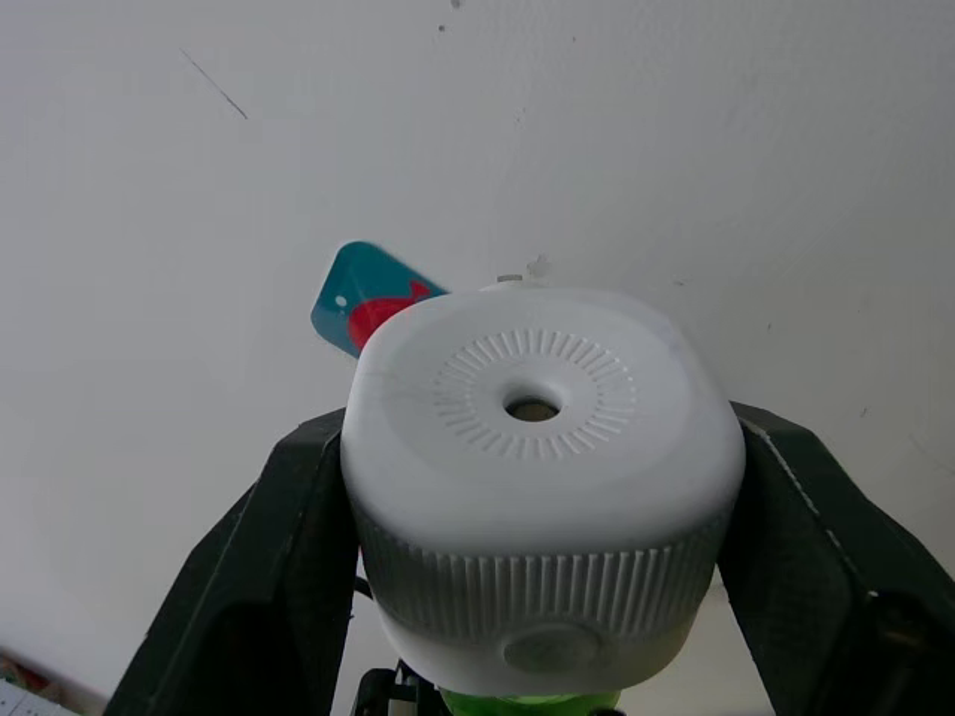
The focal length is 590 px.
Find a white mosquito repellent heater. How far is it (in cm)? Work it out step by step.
Pixel: (542, 443)
Endpoints: (348, 491), (736, 491)
Span in the image = 736 - 348 = 388 px
Physical span ≈ 4.9 cm
Depth = focal length * physical span / span in the image = 590 * 4.9 / 388 = 7.5 cm
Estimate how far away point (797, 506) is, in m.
0.067
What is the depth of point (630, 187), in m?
0.233
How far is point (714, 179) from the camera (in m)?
0.221
